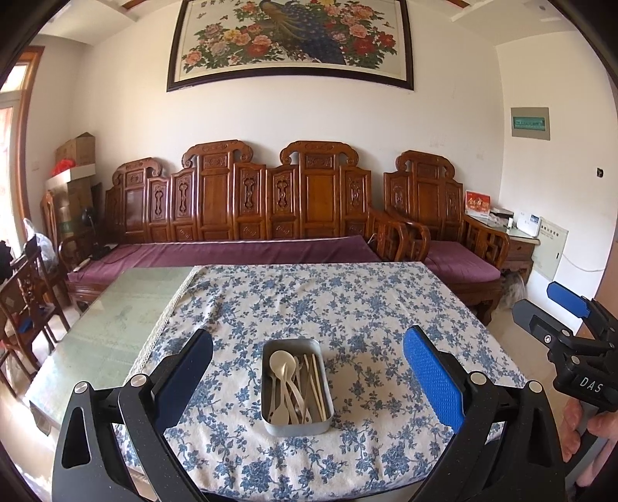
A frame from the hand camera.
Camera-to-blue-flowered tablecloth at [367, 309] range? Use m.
0.69 metres or so.
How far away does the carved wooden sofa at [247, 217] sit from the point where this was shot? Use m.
Roughly 1.51 metres from the viewpoint.
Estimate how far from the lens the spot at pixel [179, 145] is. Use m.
Estimated at 1.37 metres.
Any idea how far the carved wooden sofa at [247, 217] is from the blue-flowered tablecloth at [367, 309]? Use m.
Roughly 1.10 metres in a straight line.
